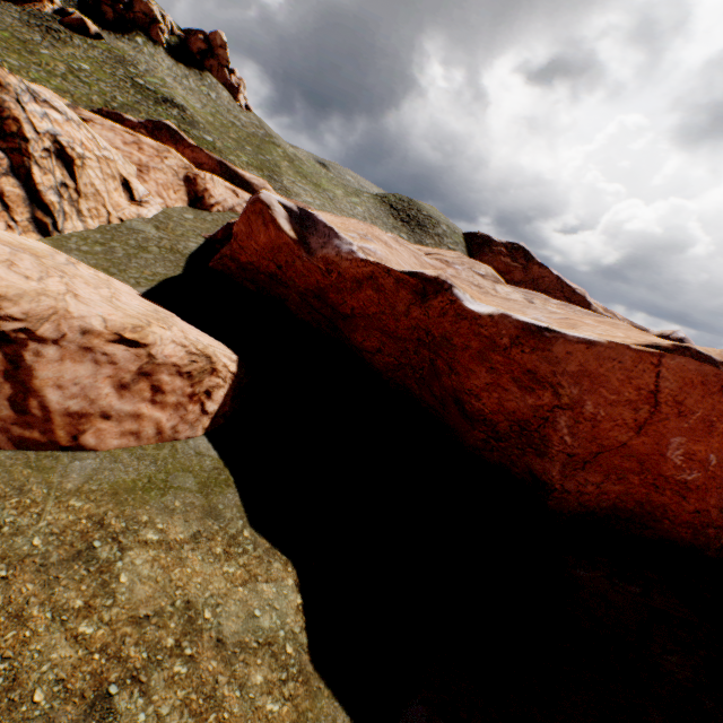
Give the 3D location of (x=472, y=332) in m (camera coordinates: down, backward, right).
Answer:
(-1.14, -14.27, 4.39)

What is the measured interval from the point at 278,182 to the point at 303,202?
541 centimetres

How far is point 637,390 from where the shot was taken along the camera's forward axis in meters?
12.8

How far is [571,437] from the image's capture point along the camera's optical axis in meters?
13.9

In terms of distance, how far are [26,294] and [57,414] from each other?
3629 mm

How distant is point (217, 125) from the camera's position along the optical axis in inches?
1914

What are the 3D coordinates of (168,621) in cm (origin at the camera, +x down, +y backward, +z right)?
(593, -823, -438)

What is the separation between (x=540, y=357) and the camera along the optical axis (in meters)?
13.0

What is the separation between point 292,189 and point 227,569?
139ft

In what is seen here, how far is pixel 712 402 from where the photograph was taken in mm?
12648

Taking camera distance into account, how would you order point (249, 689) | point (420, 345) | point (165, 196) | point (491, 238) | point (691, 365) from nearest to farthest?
point (249, 689) → point (691, 365) → point (420, 345) → point (165, 196) → point (491, 238)

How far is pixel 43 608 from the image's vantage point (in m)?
7.56

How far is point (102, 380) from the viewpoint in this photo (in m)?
11.0

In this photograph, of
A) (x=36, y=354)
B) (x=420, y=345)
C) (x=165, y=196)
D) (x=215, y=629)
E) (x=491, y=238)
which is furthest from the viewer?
(x=491, y=238)

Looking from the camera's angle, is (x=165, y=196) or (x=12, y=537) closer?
(x=12, y=537)

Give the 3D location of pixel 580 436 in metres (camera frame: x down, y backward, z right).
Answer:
(2.87, -13.83, 8.36)

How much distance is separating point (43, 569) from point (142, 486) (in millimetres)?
2671

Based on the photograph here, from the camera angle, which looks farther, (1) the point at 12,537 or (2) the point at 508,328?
(2) the point at 508,328

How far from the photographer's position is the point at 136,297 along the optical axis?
48.2 ft

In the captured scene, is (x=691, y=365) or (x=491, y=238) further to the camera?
(x=491, y=238)

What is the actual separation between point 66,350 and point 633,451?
19.6m

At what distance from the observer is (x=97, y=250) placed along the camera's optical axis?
60.9ft

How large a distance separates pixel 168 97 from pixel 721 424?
60.0 metres
